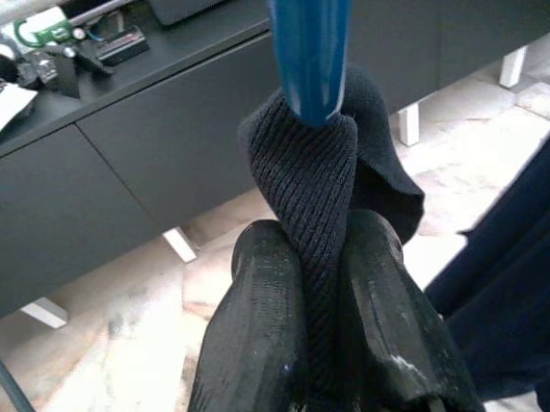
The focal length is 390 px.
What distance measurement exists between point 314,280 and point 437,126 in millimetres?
1203

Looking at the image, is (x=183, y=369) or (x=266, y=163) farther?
(x=183, y=369)

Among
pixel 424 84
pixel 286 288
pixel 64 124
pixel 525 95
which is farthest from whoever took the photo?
pixel 525 95

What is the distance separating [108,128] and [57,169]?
118 millimetres

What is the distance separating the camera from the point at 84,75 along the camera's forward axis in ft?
2.29

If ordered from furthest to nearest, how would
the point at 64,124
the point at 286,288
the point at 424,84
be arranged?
the point at 424,84 → the point at 64,124 → the point at 286,288

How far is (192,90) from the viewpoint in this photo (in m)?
0.68

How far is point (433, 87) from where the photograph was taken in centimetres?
89.6

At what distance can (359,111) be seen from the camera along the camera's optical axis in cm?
9.7

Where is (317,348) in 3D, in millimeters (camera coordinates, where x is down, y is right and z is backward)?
(28, 8, -76)

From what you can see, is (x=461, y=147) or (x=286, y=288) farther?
(x=461, y=147)

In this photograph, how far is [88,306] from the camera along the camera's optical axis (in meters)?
1.07

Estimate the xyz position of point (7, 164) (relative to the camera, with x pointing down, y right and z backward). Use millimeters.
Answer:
(-68, -436, -647)

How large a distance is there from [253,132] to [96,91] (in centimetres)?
65.5

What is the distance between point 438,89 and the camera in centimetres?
90.6

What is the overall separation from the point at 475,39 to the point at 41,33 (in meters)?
0.93

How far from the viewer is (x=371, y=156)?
10.9cm

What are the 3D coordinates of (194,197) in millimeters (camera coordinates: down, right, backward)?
(-17, -172, -840)

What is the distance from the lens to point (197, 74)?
666 mm

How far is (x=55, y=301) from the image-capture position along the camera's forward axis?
1.11 meters

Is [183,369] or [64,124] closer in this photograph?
[64,124]

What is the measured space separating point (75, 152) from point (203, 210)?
0.934ft

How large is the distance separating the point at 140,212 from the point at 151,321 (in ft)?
1.07
